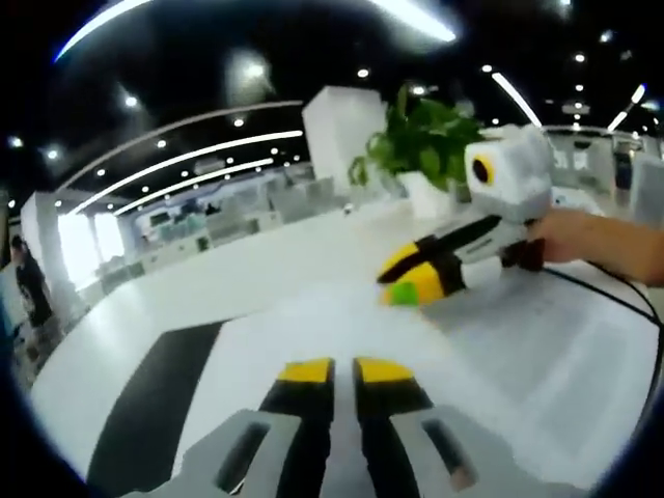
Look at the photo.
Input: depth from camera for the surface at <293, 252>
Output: Somewhere near 0.492 metres.
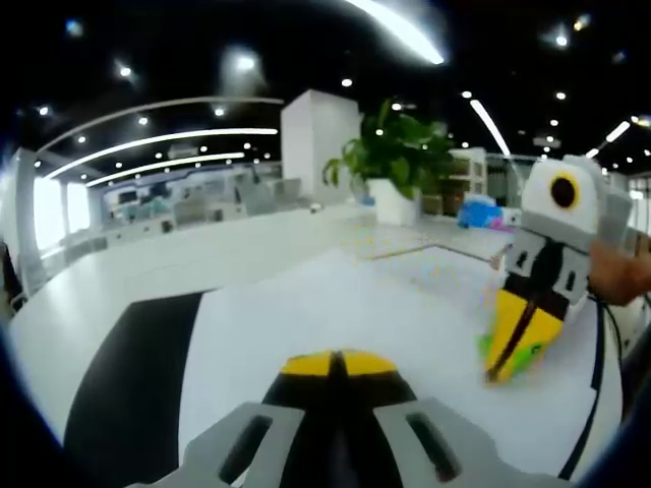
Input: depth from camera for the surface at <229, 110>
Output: Somewhere near 3.383 metres.
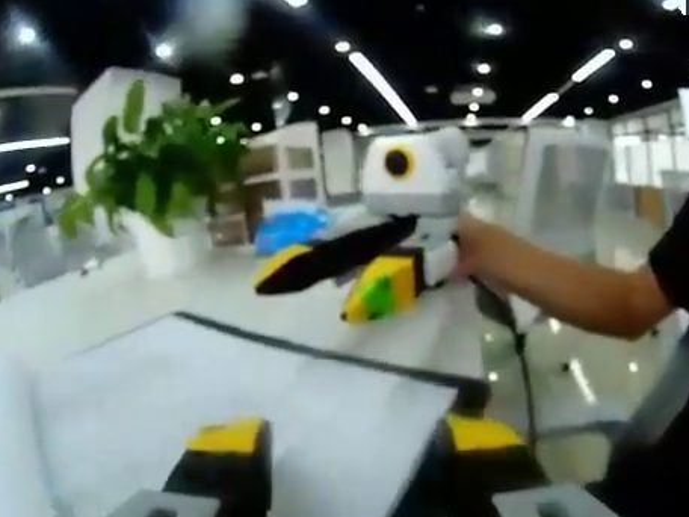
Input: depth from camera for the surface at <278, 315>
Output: Somewhere near 0.288 metres.
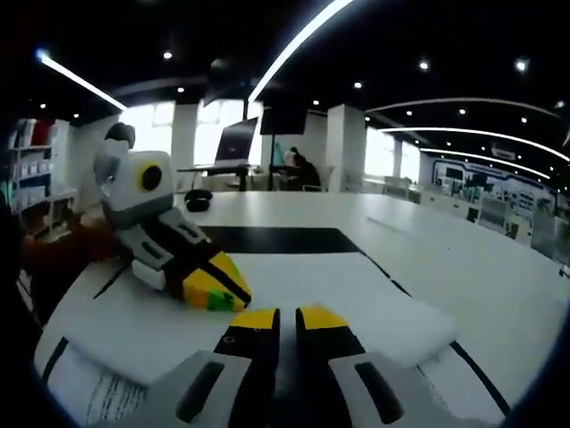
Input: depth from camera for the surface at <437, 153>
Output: Somewhere near 4.716 metres.
